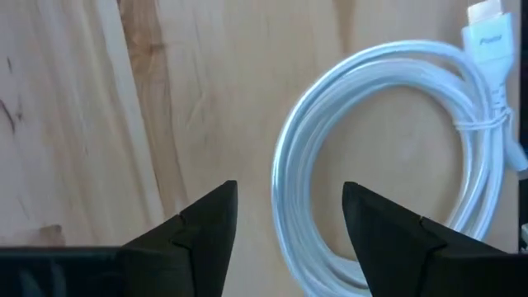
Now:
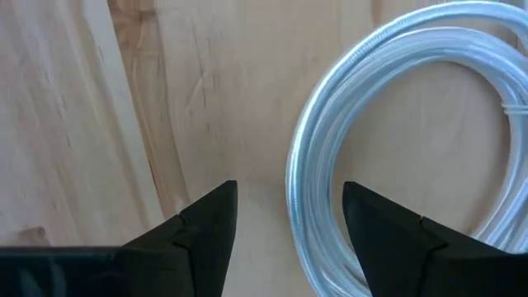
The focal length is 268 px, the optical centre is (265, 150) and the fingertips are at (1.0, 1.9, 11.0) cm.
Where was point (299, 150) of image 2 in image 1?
[280, 158]
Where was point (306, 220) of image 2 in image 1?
[288, 220]
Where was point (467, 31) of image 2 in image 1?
[416, 63]
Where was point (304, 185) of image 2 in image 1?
[285, 187]
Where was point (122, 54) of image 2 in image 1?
[135, 78]
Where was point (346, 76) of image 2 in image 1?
[317, 98]
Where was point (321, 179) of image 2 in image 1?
[300, 184]
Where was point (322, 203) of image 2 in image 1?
[302, 205]
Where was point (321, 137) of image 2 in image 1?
[301, 146]
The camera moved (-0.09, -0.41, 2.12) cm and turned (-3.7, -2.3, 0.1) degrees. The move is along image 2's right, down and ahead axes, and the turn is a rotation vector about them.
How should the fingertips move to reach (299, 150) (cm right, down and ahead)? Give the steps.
In image 1: (280, 158)
Lens distortion: small
With the camera's turn undone = (280, 158) rotated by (3.7, 2.3, -0.1) degrees = (291, 141)
Shift in y = 141 - 150 = -9 px, too small to triangulate
Estimated depth: about 11.0 cm
Right of the camera = (x - centre x) * depth / focal length = (299 - 265) * 11.0 / 268 = 1.4 cm
Down from the camera = (y - centre y) * depth / focal length = (150 - 150) * 11.0 / 268 = 0.0 cm
Offset = (right, down, depth) - fingertips = (1.4, 0.0, 11.0) - (1.0, 1.9, 11.0) = (0.4, -1.9, 0.0) cm
If I closed now, would that point be between the fingertips? maybe
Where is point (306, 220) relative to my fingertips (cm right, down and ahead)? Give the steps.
In image 1: (288, 220)
Lens distortion: small
With the camera's turn undone = (288, 220) rotated by (3.7, 2.3, -0.1) degrees = (299, 202)
Shift in y = 202 - 220 = -18 px
Pixels from centre = 202 - 150 = 52 px
Depth = (focal length * move down - pixels from centre * move ahead) / shift = (268 * (-0.41) - 52 * 2.12) / (-18) = (-109.88 - 110.24) / (-18) = -220.12 / (-18) = 12.2 cm
Right of the camera = (x - centre x) * depth / focal length = (306 - 265) * 12.2 / 268 = 1.9 cm
Down from the camera = (y - centre y) * depth / focal length = (220 - 150) * 12.2 / 268 = 3.2 cm
Offset = (right, down, depth) - fingertips = (1.9, 3.2, 12.2) - (1.0, 1.9, 11.0) = (0.9, 1.3, 1.2) cm
If I closed now, would that point be between the fingertips? maybe
